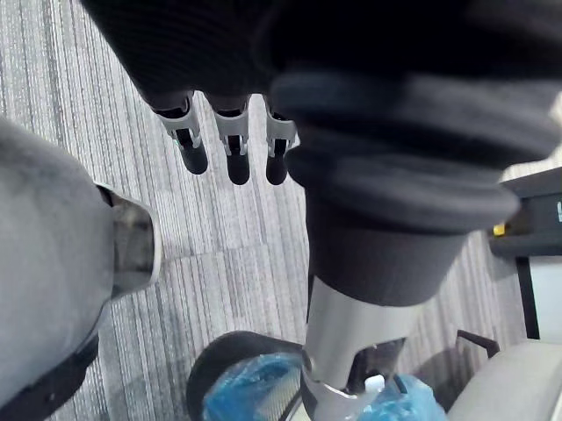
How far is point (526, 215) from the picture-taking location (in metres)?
0.997

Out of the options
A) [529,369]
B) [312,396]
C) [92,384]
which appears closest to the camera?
[312,396]

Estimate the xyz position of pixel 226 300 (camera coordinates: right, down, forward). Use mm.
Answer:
(-98, 132, 430)

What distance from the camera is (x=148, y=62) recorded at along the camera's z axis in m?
0.068

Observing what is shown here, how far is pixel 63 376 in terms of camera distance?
0.136m

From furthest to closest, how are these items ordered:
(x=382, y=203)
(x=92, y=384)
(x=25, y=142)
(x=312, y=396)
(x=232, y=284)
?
(x=232, y=284), (x=92, y=384), (x=25, y=142), (x=312, y=396), (x=382, y=203)

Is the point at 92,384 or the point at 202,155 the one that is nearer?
the point at 202,155

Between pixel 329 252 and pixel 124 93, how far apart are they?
44.2 cm

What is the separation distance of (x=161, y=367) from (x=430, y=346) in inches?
27.67

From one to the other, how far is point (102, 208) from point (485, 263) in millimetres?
1191

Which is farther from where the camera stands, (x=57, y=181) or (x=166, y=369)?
(x=166, y=369)

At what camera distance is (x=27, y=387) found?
114 millimetres

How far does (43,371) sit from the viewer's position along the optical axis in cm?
12.0

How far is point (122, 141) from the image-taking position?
1.225 feet

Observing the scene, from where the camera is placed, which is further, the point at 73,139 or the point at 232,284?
the point at 232,284

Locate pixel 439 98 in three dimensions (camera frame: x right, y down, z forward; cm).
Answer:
(2.4, -1.9, 4.2)

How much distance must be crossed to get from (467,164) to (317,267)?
4.1cm

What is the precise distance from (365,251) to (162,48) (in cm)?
6.7

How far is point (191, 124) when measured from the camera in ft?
0.435

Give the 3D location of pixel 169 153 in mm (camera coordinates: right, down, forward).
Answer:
(-181, -99, 406)

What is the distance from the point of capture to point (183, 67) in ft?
0.223

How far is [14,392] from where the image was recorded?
10.7 cm
